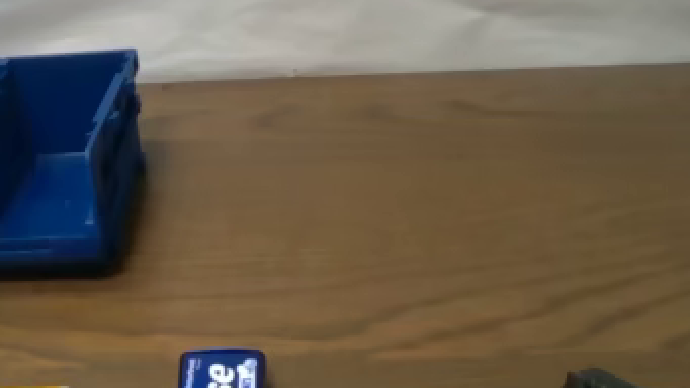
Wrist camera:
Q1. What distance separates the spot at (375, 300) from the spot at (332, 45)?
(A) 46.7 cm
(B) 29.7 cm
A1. (B) 29.7 cm

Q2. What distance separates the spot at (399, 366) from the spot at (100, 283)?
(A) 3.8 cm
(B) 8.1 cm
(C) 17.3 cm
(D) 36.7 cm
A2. (C) 17.3 cm

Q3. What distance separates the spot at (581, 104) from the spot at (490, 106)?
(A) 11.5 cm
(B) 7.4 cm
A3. (B) 7.4 cm

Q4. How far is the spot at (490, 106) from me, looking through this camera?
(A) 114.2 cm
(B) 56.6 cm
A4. (B) 56.6 cm

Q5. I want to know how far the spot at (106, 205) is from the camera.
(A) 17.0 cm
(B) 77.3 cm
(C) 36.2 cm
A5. (C) 36.2 cm

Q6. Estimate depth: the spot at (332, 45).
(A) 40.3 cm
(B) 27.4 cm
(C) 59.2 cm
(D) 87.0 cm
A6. (C) 59.2 cm

